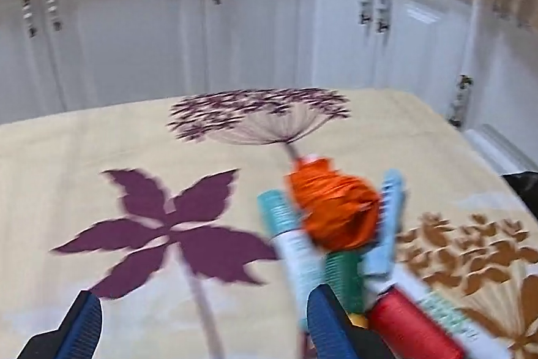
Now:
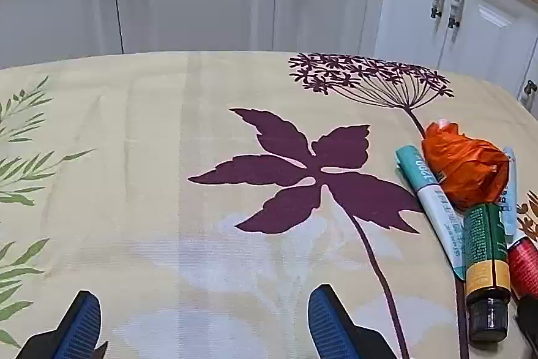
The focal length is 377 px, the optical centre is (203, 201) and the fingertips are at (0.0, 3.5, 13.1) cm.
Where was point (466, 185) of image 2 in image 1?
[330, 223]
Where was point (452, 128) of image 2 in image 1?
[321, 164]
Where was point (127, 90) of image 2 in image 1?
[19, 160]
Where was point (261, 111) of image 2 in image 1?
[130, 170]
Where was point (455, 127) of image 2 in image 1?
[325, 162]
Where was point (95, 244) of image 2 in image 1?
out of view
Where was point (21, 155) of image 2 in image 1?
out of view
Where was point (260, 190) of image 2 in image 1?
[111, 255]
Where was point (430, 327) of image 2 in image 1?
out of view
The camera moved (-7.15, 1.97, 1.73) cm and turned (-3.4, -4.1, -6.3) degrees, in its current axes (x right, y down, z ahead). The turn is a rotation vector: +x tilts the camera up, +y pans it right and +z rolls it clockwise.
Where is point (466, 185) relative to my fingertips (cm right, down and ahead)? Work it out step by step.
In image 1: (330, 223)
Lens distortion: too large to triangulate
Depth by eye ≈ 17.4 cm
Right of the camera ≈ 14.8 cm
Down from the camera ≈ -0.9 cm
Offset = (right, down, depth) - fingertips = (14.8, -0.9, 17.4) - (0.0, 3.5, 13.1) = (14.8, -4.4, 4.3) cm
Between the fingers? no
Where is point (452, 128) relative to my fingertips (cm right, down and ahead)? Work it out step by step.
In image 1: (321, 164)
Lens distortion: too large to triangulate
Depth by eye ≈ 18.6 cm
Right of the camera ≈ 14.9 cm
Down from the camera ≈ -4.4 cm
Offset = (right, down, depth) - fingertips = (14.9, -4.4, 18.6) - (0.0, 3.5, 13.1) = (14.9, -7.9, 5.5) cm
Between the fingers? no
